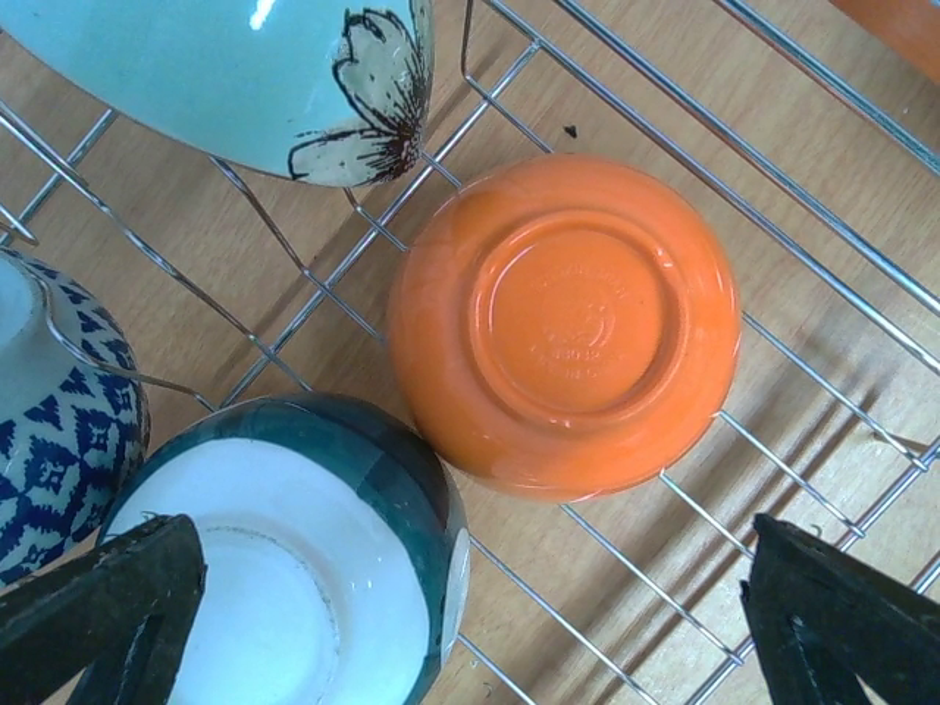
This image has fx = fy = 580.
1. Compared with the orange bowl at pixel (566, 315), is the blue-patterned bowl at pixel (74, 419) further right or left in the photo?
left
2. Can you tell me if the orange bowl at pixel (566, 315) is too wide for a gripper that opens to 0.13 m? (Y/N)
N
